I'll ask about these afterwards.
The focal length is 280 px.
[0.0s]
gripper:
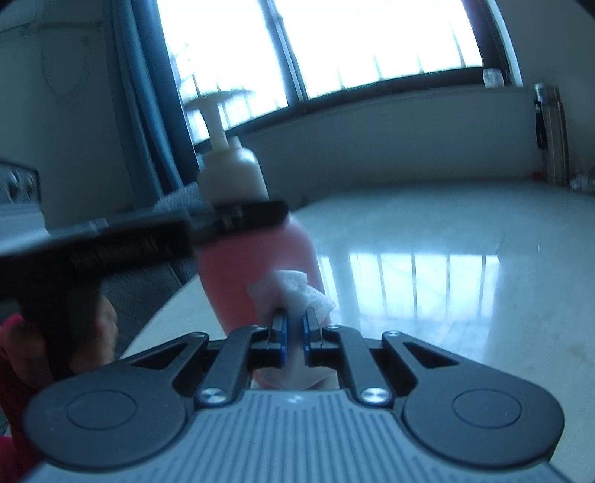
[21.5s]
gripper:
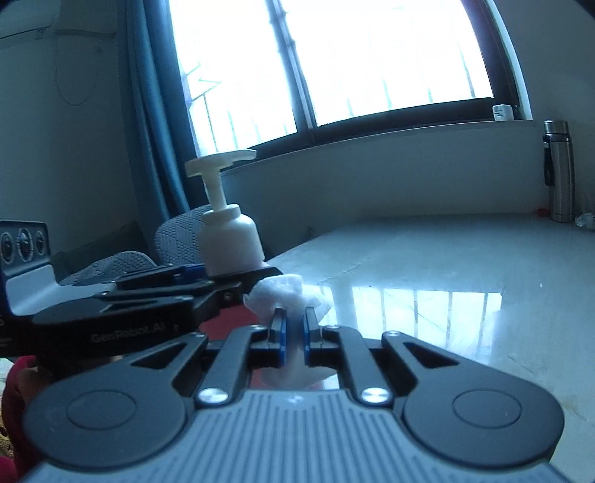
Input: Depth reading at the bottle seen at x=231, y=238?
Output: Approximately 20.2 cm.
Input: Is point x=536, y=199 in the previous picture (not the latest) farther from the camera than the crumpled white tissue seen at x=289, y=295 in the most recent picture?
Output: Yep.
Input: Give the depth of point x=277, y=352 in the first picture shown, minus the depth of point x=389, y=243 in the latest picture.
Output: -48.3 cm.
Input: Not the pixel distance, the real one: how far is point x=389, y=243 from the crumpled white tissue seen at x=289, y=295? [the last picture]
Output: Approximately 48.8 cm.
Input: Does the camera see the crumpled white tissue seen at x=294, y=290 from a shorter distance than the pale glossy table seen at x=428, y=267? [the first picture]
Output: Yep.
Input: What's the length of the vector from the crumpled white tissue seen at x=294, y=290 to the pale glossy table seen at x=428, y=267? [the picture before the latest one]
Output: Approximately 22.9 cm.
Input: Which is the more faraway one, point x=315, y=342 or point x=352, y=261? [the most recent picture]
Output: Point x=352, y=261.
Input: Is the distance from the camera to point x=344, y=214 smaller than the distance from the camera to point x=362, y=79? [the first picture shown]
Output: Yep.
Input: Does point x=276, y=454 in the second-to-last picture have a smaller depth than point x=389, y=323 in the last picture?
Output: Yep.
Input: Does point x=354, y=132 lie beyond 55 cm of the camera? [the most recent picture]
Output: Yep.
